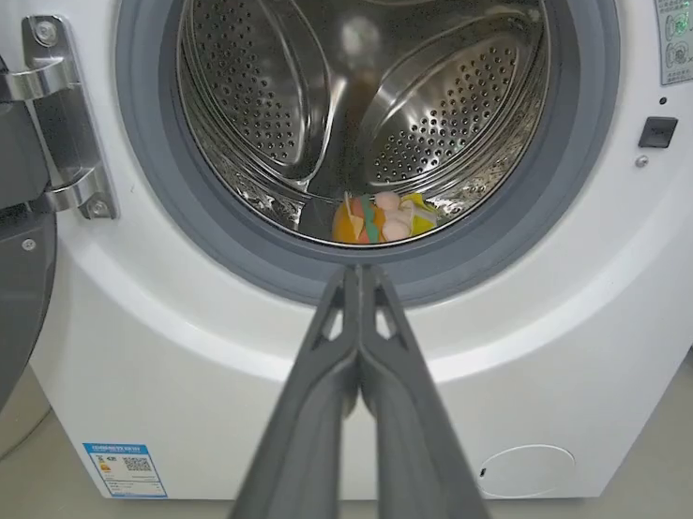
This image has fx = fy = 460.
Between point (147, 134) and point (377, 88), the object deeper in the scene is point (377, 88).
The depth of point (37, 174) is 12 inches.
Of point (628, 461) and point (565, 445), the shallower in depth is point (565, 445).
The distance between the lens and point (485, 166) is 27 inches.
From the lens, point (196, 422) is about 19 inches away.
The actual distance between point (147, 134) and point (485, 166) is close to 20 inches.
